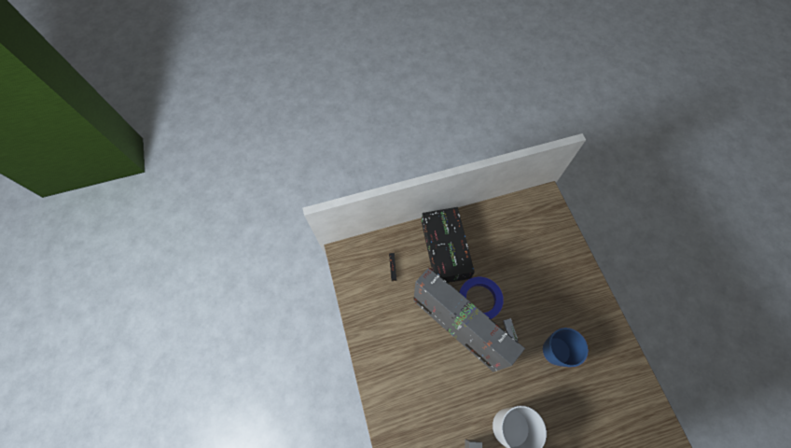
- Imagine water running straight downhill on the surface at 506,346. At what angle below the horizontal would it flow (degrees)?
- 0°
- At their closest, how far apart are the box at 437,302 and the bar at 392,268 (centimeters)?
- 7 cm
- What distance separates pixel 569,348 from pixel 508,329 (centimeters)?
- 15 cm
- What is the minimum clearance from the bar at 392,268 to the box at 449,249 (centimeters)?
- 9 cm
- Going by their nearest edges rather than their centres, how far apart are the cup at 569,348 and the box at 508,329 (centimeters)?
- 6 cm
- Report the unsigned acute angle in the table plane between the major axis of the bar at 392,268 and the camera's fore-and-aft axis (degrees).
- 3°
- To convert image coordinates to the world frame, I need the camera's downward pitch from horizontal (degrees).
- 66°
